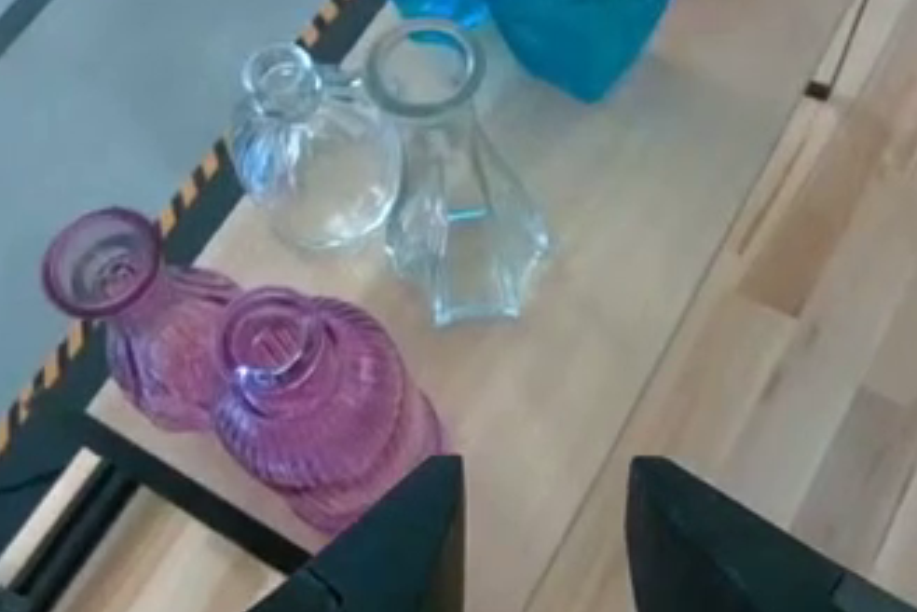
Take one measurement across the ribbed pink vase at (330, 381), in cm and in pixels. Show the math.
True size ≈ 5.7 cm
Edge pixels: (244, 468), (383, 329)
Size in the image = √((383 − 244)² + (468 − 329)²) = 197 px
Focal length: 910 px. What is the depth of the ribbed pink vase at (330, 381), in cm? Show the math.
Depth = focal length × true size ÷ size in the image = 910 × 5.7 ÷ 197 = 26.3 cm
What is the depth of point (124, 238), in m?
0.273
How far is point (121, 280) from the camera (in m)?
0.269
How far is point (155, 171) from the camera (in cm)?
162.5
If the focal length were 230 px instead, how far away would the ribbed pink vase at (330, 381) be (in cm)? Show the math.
Depth = focal length × true size ÷ size in the image = 230 × 5.7 ÷ 197 = 6.7 cm
